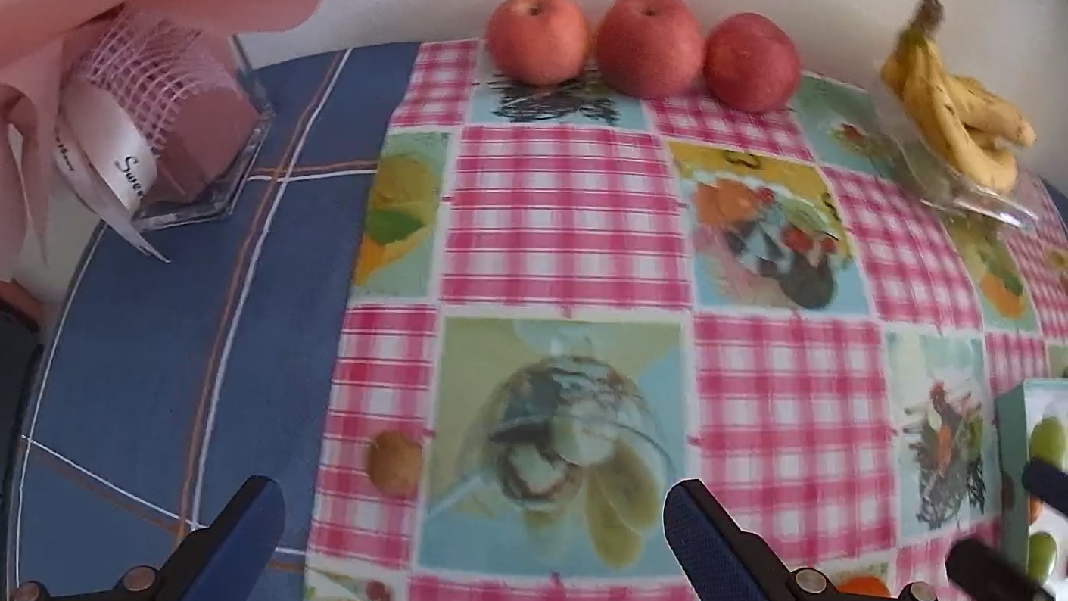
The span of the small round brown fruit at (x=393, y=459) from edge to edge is two centimetres.
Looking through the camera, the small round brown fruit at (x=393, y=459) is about eighteen centimetres away.
